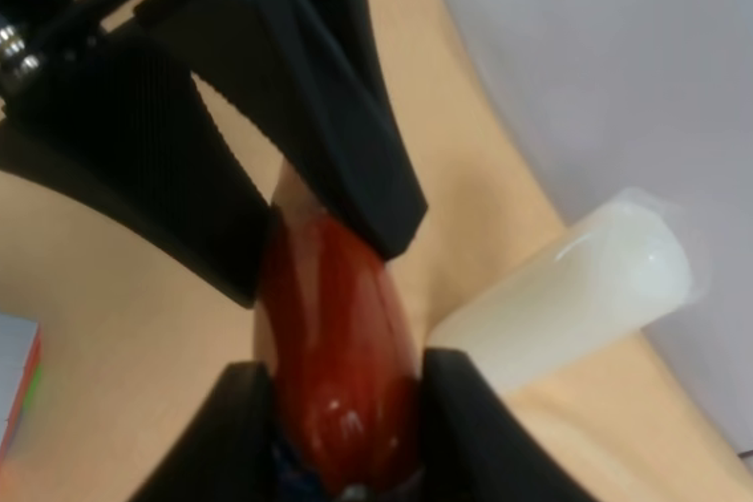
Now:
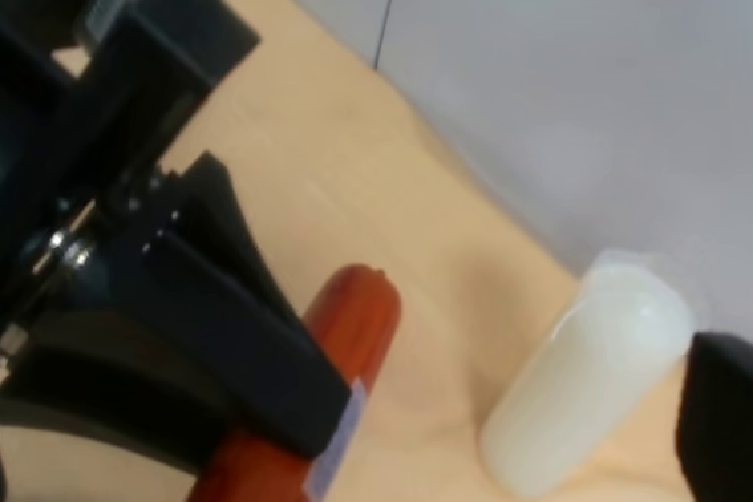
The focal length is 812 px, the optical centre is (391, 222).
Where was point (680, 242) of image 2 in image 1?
[675, 205]
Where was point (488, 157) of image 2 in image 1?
[507, 69]
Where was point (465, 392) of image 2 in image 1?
[425, 293]
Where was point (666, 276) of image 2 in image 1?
[677, 230]
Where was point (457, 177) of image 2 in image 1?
[470, 80]
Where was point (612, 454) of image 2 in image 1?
[546, 389]
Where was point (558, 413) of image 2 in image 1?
[526, 335]
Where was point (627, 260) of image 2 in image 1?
[646, 203]
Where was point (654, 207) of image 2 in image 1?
[661, 164]
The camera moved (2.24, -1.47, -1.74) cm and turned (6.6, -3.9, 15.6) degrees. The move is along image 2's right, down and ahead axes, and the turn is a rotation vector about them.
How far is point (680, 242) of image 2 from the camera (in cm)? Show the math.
Same point in image 1: (675, 205)
Lens distortion: small
Without the rotation = (675, 205) rotated by (-6.6, 3.9, -15.6) degrees = (735, 213)
Shift in x = 735 - 680 = 55 px
Pixels from centre = 735 - 391 = 344 px
Depth = (focal length * move right - pixels from centre * move ahead) / shift = (812 * 2.24 - 344 * (-1.74)) / 55 = (1818.88 - (-598.56)) / 55 = 2417.44 / 55 = 44.0 cm
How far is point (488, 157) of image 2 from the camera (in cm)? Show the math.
Same point in image 1: (507, 69)
Lens distortion: small
Without the rotation = (507, 69) rotated by (-6.6, 3.9, -15.6) degrees = (528, 129)
Shift in x = 528 - 488 = 40 px
Pixels from centre = 528 - 391 = 137 px
Depth = (focal length * move right - pixels from centre * move ahead) / shift = (812 * 2.24 - 137 * (-1.74)) / 40 = (1818.88 - (-238.38)) / 40 = 2057.26 / 40 = 51.4 cm
